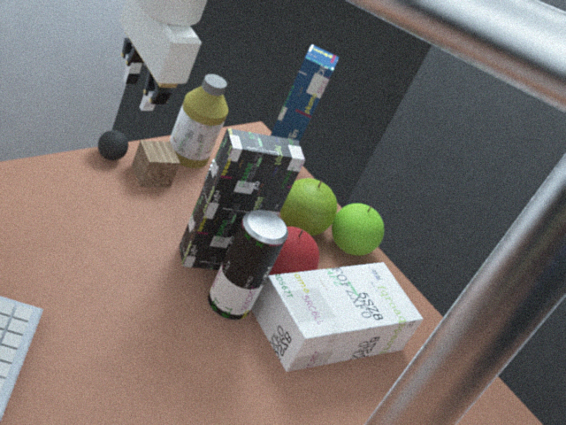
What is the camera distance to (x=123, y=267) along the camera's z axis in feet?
3.440

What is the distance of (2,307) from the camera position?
0.919m

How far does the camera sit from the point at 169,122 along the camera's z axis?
2588mm

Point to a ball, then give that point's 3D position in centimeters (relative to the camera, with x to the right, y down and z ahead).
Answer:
[112, 145], at (-21.9, -8.6, 115.9)

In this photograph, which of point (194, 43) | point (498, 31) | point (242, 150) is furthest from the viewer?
point (242, 150)

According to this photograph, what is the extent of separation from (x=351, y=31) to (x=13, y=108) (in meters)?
2.144

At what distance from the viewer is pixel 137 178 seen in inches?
46.34

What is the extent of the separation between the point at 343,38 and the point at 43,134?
1976 millimetres

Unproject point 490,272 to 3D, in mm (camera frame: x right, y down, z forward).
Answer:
(139, 40, 605)

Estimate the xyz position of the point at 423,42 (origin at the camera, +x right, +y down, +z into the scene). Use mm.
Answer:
(568, -686, 3652)

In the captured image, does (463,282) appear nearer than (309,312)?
No

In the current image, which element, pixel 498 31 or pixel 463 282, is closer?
pixel 498 31

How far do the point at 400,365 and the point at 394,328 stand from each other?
0.195 feet

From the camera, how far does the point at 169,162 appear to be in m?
1.158

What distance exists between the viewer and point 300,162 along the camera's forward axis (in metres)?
1.010

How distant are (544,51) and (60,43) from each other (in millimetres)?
1102

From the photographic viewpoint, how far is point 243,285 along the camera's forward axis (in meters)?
1.008

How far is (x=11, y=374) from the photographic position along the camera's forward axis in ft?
2.847
